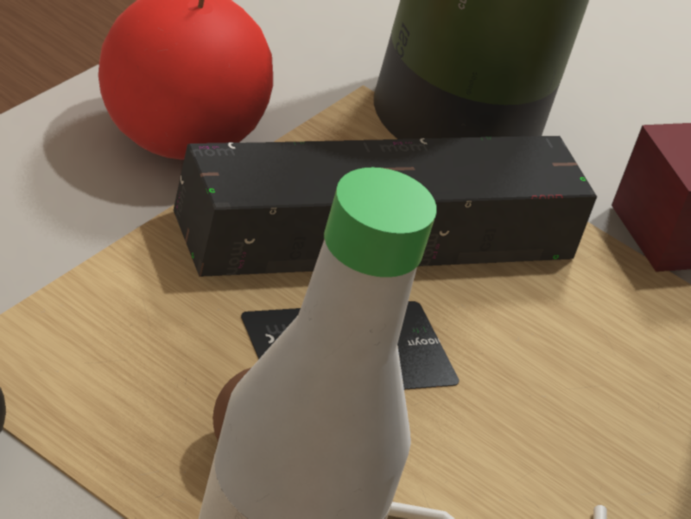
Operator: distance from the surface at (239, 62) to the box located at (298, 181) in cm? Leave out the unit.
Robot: 6.3
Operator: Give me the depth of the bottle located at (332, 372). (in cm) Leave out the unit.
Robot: 63.2
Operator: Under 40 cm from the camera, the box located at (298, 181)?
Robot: no
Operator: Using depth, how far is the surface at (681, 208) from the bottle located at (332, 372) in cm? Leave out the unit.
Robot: 38.3
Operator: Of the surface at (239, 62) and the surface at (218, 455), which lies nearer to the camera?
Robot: surface at (218, 455)
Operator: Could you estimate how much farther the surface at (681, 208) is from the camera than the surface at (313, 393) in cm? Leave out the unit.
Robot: 34.0
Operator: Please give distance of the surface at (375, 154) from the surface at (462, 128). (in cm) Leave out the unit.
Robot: 7.7
